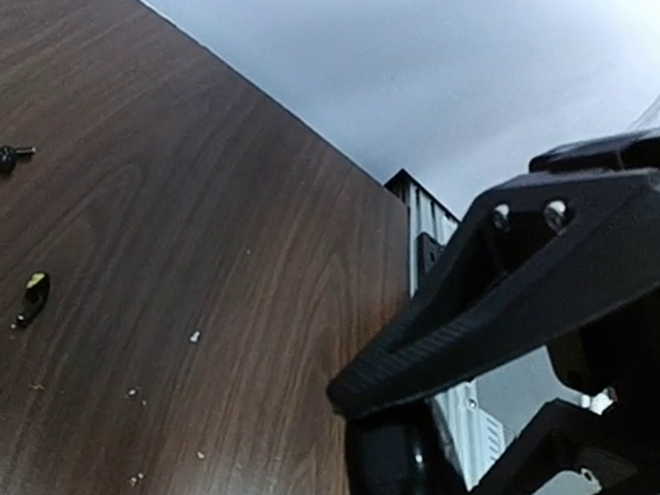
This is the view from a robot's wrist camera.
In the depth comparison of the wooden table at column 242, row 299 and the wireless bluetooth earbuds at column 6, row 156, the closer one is the wireless bluetooth earbuds.
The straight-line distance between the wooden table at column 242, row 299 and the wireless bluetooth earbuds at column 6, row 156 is 0.19 m.
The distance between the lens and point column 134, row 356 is 0.27 m.
